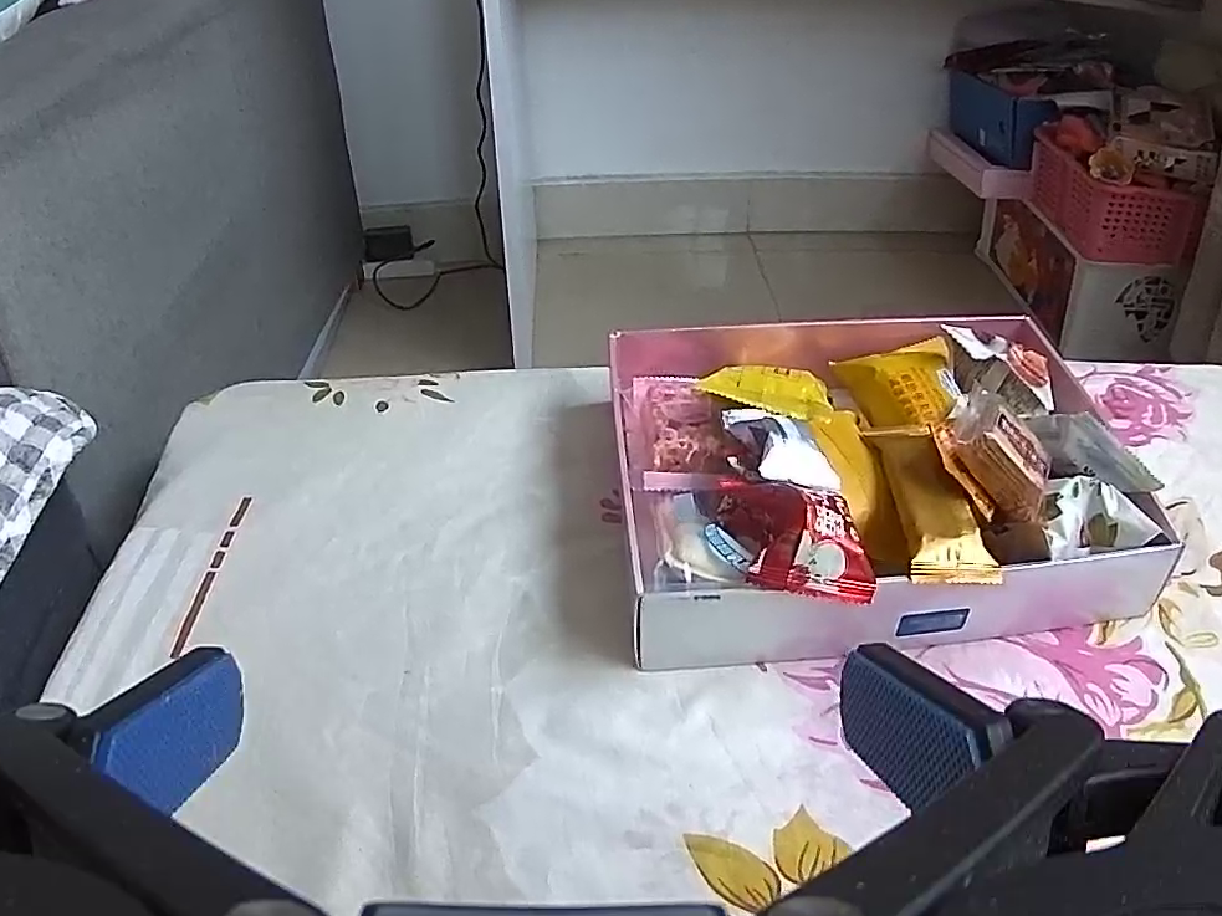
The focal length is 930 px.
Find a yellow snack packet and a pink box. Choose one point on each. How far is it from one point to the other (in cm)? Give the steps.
Yellow snack packet: at (793, 393), depth ≈ 43.1 cm
Pink box: at (689, 628), depth ≈ 35.7 cm
Offset across the image ≈ 11.5 cm
Depth offset = 43.1 − 35.7 = 7.4 cm
Straight-line distance = √(offset across the image² + depth offset²) = √(11.5² + 7.4²) = 13.7 cm
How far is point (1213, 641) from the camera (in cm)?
34.4
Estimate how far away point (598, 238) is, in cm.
139.2
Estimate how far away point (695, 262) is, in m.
1.316
